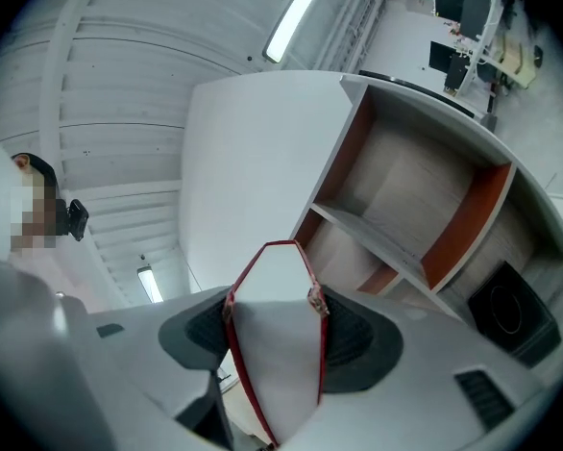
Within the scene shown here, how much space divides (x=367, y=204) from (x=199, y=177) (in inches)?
43.89

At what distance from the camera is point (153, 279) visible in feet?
5.09

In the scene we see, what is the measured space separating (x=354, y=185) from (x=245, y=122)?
21.76 inches

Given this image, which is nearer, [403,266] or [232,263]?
[403,266]

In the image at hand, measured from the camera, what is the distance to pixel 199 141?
2.985 feet

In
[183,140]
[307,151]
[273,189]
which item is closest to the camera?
[307,151]

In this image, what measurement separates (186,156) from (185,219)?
686mm

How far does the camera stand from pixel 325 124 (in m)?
0.36

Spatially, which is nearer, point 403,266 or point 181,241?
point 403,266

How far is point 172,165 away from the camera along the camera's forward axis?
4.274 ft

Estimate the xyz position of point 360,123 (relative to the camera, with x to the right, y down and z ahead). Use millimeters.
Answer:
(157, -198, 228)

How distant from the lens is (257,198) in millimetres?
604

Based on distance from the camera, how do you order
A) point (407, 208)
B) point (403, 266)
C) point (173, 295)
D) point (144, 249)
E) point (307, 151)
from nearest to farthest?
point (403, 266) < point (407, 208) < point (307, 151) < point (144, 249) < point (173, 295)

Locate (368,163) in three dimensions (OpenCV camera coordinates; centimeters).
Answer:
(21.3, -14.8, 30.7)

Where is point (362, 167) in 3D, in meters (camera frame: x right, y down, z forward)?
(0.202, -0.141, 0.317)

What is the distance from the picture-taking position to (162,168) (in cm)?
124.3

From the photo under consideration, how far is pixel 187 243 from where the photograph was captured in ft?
5.18

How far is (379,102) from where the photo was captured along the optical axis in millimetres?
191

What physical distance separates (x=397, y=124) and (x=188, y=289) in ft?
10.48

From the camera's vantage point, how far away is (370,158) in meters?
0.30

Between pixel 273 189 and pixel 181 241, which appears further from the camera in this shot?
pixel 181 241

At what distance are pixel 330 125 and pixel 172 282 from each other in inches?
133.82

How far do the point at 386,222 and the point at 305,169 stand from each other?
0.907ft
